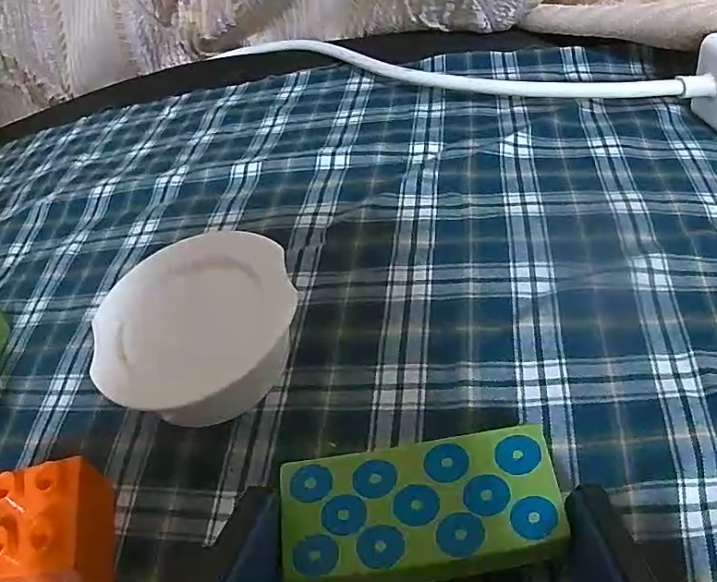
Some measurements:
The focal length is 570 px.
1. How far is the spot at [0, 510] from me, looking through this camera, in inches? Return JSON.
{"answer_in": 4.7}
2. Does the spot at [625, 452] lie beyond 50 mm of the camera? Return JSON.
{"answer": true}
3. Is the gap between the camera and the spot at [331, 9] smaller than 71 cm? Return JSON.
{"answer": true}
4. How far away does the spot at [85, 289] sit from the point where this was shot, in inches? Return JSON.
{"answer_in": 8.2}
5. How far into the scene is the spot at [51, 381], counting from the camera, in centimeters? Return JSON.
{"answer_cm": 17.7}
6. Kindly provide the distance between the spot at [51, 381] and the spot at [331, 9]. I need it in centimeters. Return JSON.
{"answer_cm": 25.7}
